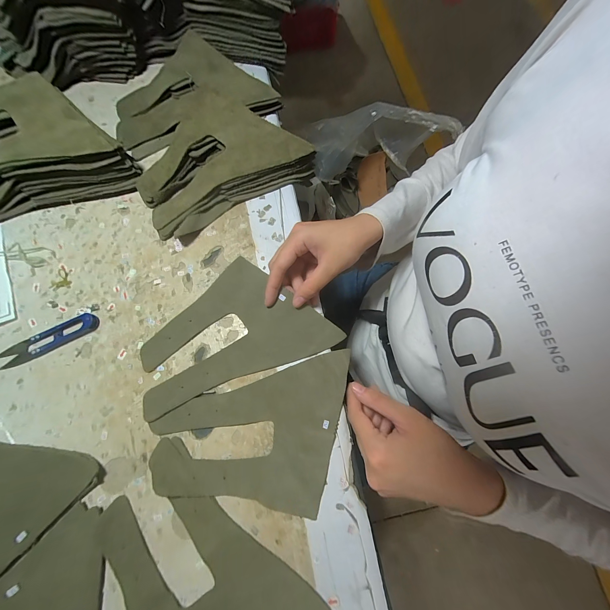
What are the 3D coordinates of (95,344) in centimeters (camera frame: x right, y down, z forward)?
(-22.7, 4.2, 28.6)

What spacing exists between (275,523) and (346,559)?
69 millimetres

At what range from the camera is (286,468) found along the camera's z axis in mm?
253

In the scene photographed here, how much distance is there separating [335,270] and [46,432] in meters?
0.33

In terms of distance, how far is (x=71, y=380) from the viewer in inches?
10.79

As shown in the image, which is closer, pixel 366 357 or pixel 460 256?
pixel 460 256

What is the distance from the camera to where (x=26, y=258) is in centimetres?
30.7

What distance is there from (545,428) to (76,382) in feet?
1.29

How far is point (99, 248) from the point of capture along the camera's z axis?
316 mm

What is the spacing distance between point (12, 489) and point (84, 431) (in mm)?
71

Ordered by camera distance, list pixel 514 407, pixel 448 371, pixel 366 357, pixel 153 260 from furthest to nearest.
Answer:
1. pixel 366 357
2. pixel 153 260
3. pixel 448 371
4. pixel 514 407

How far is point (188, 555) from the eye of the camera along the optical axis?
23.4 cm

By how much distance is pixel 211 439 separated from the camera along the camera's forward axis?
0.26 meters

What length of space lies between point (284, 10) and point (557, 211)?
1.334 feet

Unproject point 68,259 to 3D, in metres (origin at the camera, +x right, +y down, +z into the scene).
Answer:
(-0.280, -0.053, 0.311)

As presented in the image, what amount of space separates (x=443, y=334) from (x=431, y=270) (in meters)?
0.05

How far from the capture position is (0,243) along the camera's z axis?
1.022 feet

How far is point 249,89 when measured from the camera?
0.36 meters

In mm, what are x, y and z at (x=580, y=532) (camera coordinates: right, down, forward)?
(224, 185, 214)

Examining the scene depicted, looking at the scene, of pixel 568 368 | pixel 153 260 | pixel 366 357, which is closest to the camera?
pixel 568 368

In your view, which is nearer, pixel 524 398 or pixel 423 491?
pixel 524 398

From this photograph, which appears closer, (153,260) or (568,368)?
(568,368)

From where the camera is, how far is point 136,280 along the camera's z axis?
12.04 inches
